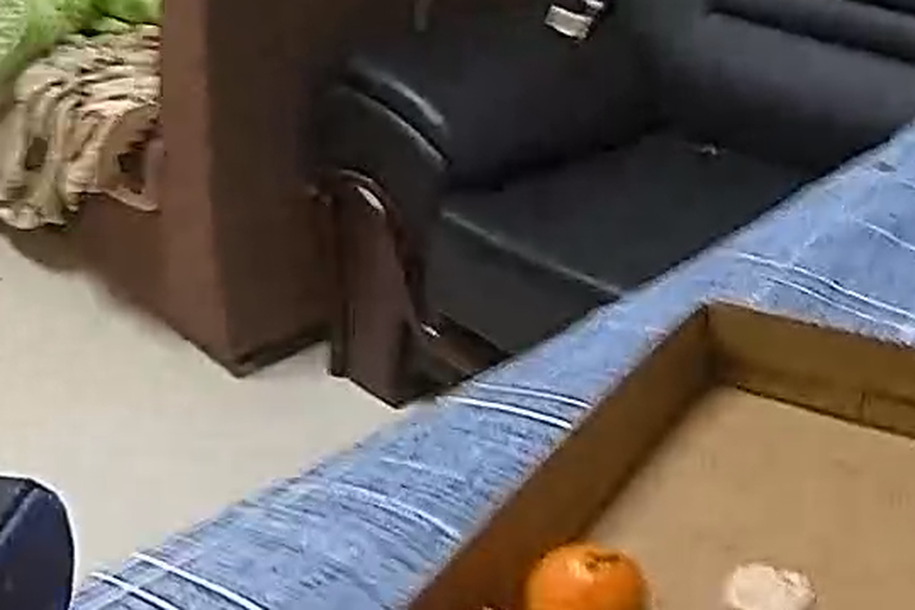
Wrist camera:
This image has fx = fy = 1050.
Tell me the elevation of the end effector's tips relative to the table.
~0.152 m.
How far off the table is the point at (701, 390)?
~0.000 m.
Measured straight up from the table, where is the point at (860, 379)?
~0.016 m.
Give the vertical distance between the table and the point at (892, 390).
~0.015 m.
